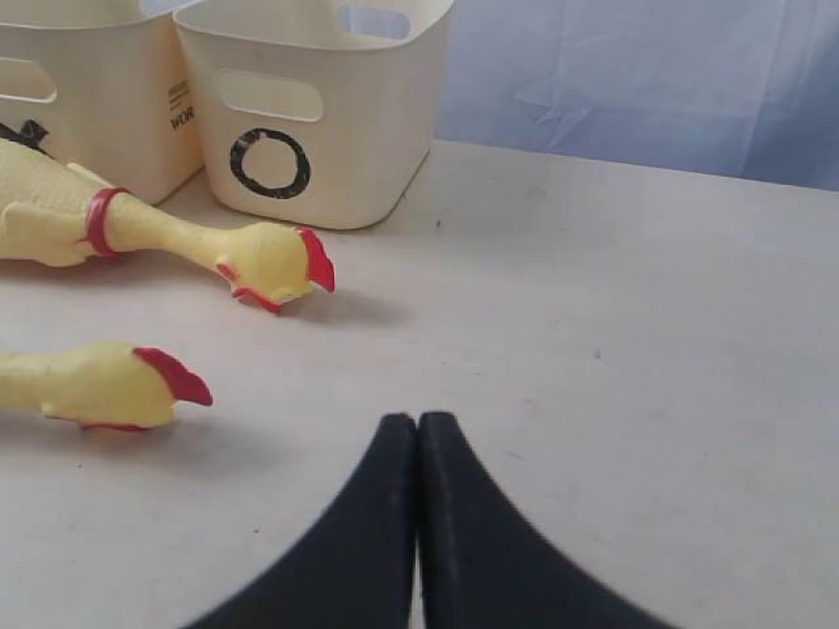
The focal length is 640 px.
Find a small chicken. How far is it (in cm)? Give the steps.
Position in the image: (100, 385)
Endpoints: (106, 342), (106, 427)
Size in the image = 427 − 342 = 85 px
Real size ≈ 4.1 cm
Distance from the camera = focal length × real size / size in the image = 640 × 4.1 / 85 = 30.9 cm
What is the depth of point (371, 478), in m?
0.09
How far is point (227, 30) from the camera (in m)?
0.54
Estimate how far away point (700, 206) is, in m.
0.59
